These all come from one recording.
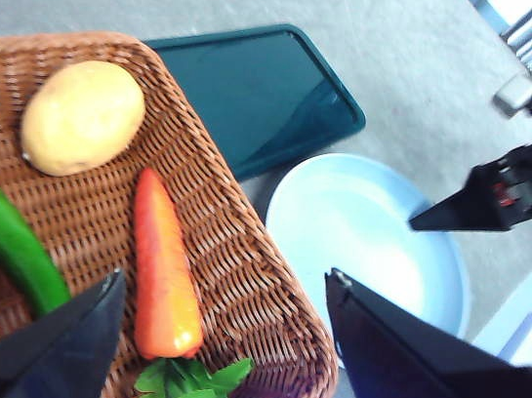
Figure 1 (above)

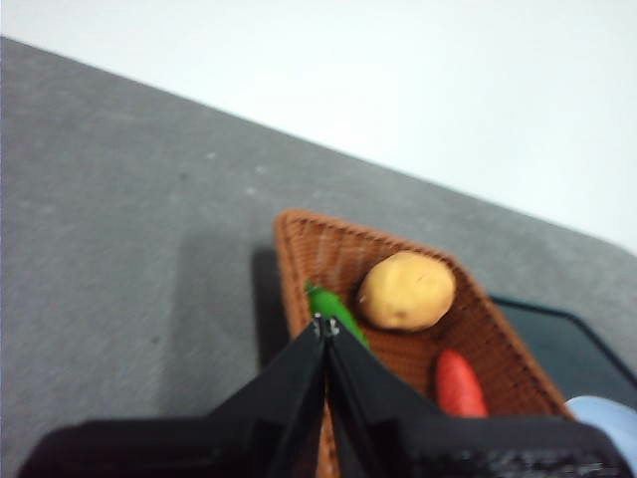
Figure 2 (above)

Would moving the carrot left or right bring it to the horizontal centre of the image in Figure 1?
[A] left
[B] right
B
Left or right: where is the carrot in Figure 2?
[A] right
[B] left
A
